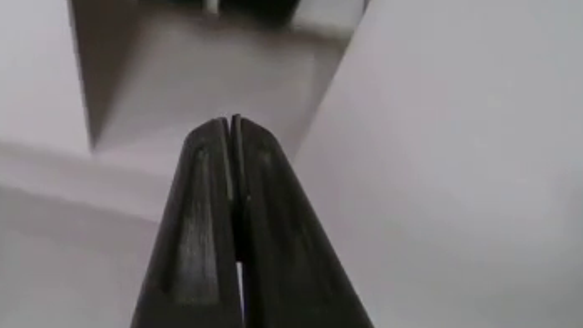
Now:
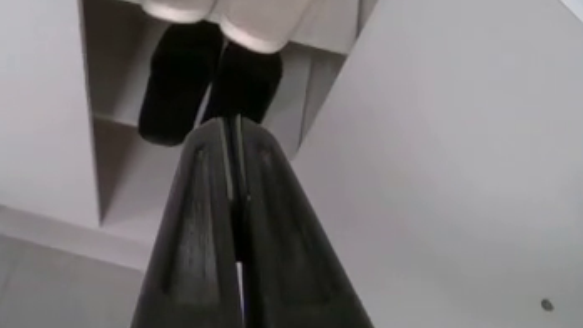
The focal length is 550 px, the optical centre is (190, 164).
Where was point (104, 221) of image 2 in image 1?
[97, 146]
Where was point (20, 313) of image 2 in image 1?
out of view
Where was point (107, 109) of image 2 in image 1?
out of view
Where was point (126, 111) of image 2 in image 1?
out of view
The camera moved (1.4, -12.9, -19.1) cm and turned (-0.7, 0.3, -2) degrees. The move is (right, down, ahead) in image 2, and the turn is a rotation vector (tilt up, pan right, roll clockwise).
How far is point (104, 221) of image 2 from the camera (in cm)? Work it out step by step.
Same point in image 1: (97, 146)
Lens distortion: small
Corrected for the turn = (97, 146) rotated by (0.7, -0.3, 2) degrees = (95, 136)
Parallax in y = 136 - 221 = -85 px
Pixels from centre = 136 - 164 = -28 px
Depth = (focal length · move down - pixels from centre · move ahead) / parallax = (550 · (-12.9) - (-28) · (-19.1)) / (-85) = (-7095 - 534.8) / (-85) = -7629.8 / (-85) = 89.8 cm
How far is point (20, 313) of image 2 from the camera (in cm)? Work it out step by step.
Same point in image 1: out of view, so can't triangulate
Estimated depth ≈ 93.9 cm
